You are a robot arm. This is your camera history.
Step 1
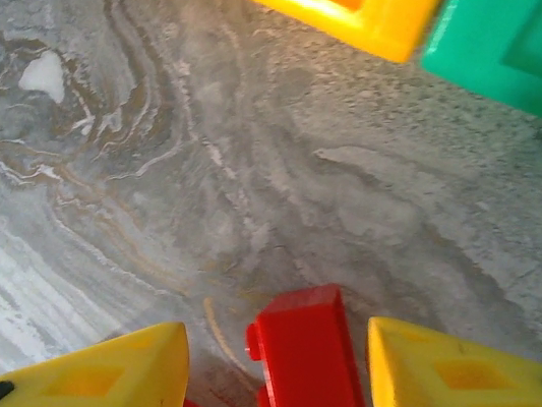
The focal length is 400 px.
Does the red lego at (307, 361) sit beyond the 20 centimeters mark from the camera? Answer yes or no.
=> No.
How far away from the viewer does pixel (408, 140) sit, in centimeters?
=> Roughly 12.1 centimeters from the viewpoint.
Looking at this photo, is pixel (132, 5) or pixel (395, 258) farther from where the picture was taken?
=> The more distant is pixel (132, 5).
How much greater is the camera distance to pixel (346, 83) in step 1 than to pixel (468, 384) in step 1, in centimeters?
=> 5.3 centimeters behind.
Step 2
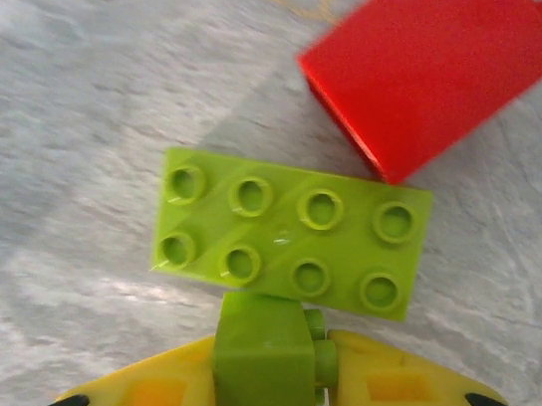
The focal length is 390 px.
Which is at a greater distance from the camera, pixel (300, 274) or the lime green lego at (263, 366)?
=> Pixel (300, 274) is deeper.
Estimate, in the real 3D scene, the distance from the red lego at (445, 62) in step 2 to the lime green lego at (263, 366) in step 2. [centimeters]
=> Straight line: 6.5 centimeters.
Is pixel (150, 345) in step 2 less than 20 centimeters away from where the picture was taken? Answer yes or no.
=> Yes.
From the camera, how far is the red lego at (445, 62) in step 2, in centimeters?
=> Estimated at 7.1 centimeters.
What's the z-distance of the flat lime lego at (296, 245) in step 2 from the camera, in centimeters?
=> Around 9.1 centimeters.
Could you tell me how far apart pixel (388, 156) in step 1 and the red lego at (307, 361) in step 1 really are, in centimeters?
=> About 6.5 centimeters apart.
